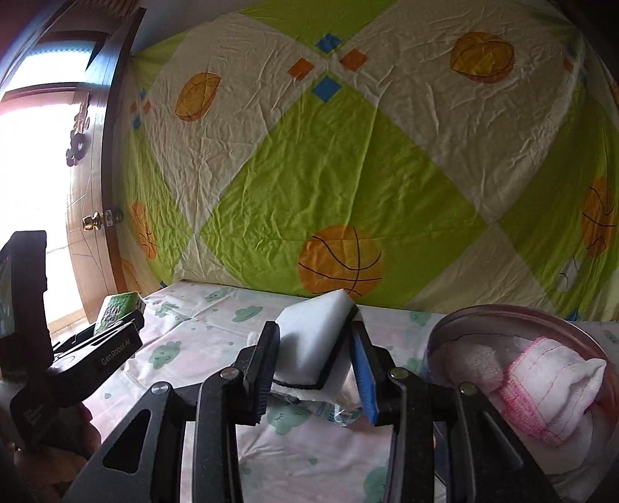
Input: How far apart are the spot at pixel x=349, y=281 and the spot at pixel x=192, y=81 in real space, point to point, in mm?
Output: 557 millimetres.
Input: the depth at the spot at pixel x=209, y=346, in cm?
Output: 31.5 centimetres.
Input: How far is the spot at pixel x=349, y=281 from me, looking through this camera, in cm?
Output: 40.4 centimetres.
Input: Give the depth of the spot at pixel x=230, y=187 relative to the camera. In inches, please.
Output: 16.2 inches.
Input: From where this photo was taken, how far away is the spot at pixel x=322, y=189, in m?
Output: 0.354 metres.
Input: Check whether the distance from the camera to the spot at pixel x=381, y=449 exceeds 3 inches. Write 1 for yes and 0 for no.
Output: 1
